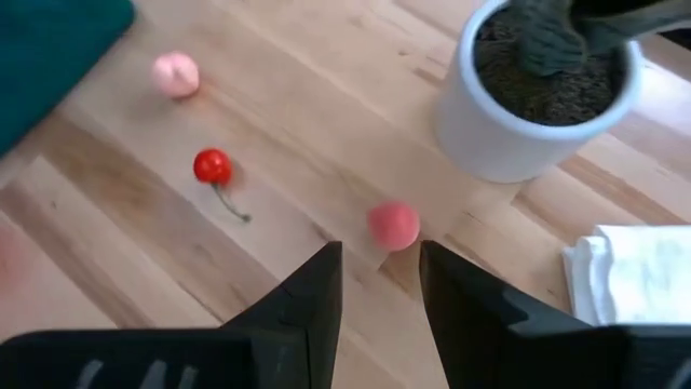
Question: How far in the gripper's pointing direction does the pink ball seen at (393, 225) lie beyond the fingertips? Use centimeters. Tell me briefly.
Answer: About 9.3 centimeters.

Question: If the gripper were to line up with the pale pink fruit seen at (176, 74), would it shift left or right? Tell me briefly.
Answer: Going by the photo, left.

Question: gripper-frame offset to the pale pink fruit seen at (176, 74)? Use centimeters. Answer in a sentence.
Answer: The gripper should go 13.5 centimeters left, 4.9 centimeters up and 16.4 centimeters forward.

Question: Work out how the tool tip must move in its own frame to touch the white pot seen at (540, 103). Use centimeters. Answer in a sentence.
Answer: The TCP reaches the white pot seen at (540, 103) after a tool-frame translation of 8.6 centimeters right, 3.7 centimeters up and 9.0 centimeters forward.

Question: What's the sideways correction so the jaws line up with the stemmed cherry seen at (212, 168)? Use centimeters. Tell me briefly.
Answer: 10.4 centimeters left.

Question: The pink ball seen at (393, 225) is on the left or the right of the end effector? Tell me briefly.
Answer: The pink ball seen at (393, 225)? right.

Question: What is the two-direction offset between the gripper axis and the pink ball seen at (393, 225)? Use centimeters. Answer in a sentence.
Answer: To center the pink ball seen at (393, 225) on the tool axis, the gripper moves 1.3 centimeters right and 3.4 centimeters down.

